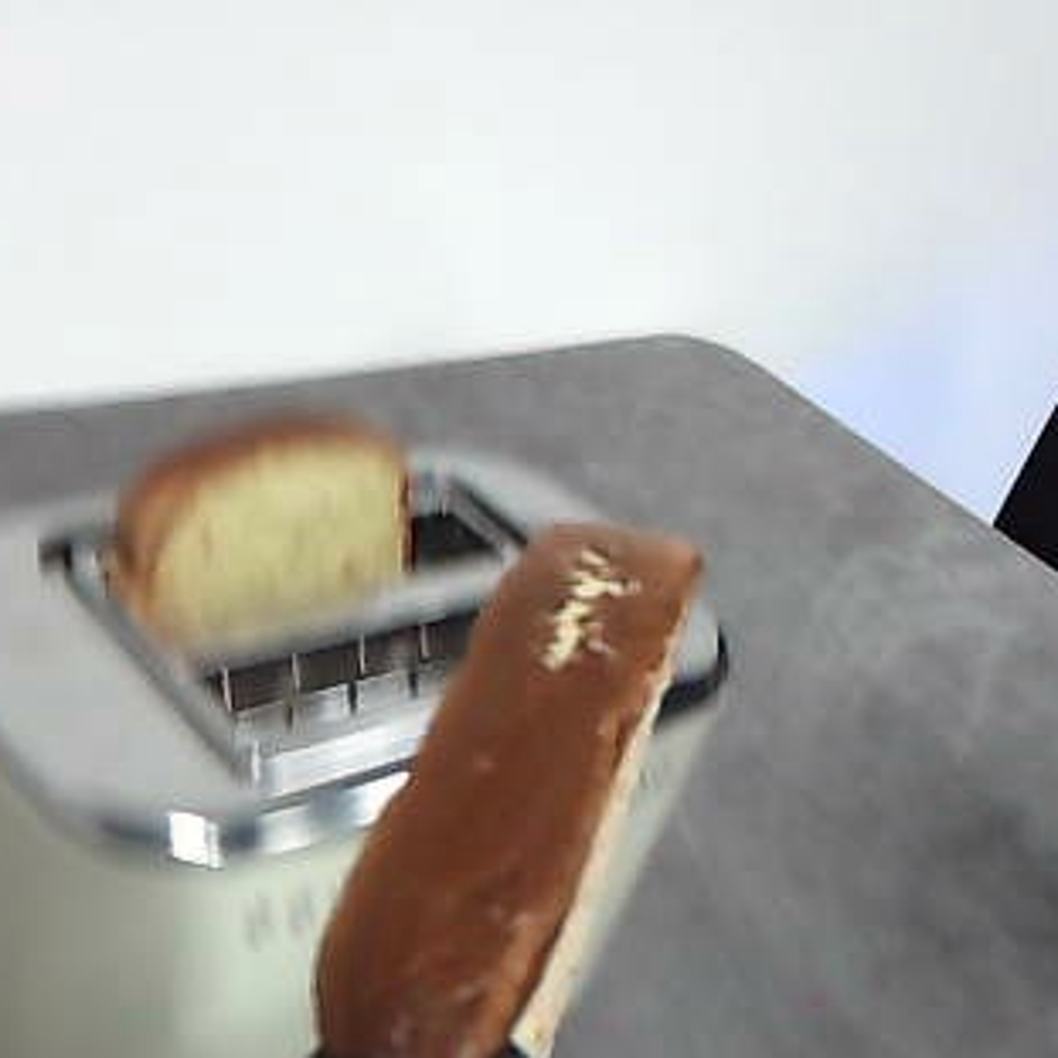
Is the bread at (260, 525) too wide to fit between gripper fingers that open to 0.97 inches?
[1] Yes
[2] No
1
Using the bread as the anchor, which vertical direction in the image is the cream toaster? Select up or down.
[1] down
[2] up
1
